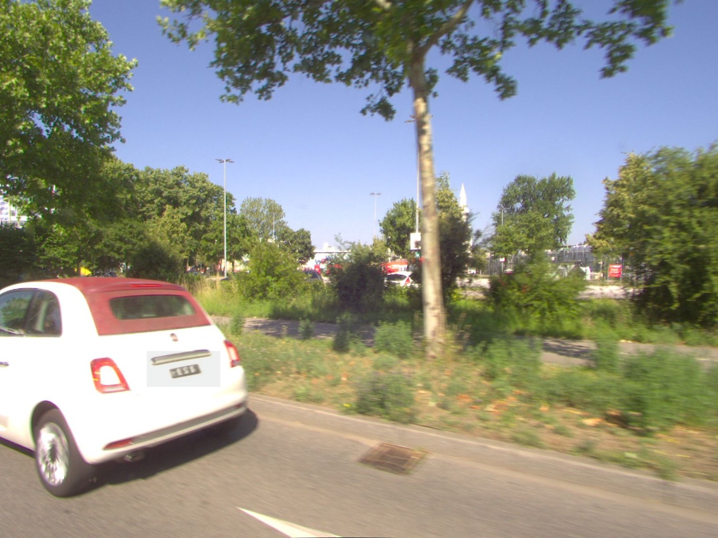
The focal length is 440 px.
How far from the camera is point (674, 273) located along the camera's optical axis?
31.7 ft

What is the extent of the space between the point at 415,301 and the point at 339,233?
12.3 ft

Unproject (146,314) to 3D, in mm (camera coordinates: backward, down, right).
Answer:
(-3148, 316, -1547)

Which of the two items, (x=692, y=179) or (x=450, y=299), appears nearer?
(x=692, y=179)

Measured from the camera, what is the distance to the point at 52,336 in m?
3.18

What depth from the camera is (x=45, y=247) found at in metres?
28.1

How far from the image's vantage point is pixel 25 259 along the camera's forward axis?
27.6 metres

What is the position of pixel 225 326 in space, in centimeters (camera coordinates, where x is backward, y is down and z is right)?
(-356, 45, -110)

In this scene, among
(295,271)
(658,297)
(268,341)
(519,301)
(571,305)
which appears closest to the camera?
(268,341)

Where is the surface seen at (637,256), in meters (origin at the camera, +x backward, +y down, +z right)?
(-10.47, -0.27, 6.43)

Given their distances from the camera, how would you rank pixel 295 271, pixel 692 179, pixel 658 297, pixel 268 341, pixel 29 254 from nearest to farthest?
pixel 268 341 < pixel 692 179 < pixel 658 297 < pixel 295 271 < pixel 29 254

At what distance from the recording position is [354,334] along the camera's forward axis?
27.9 feet

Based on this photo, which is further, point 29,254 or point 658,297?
point 29,254

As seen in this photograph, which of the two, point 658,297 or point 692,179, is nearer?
point 692,179

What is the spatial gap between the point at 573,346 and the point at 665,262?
2.86 m

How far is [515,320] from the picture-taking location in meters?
11.9

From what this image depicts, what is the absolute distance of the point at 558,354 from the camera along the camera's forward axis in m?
8.50

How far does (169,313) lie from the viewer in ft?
10.5

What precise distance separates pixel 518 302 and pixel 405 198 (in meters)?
25.1

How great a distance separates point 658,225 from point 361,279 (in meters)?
8.37

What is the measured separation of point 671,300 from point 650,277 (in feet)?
2.63

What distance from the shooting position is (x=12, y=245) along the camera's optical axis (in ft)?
89.6

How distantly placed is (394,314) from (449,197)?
951cm
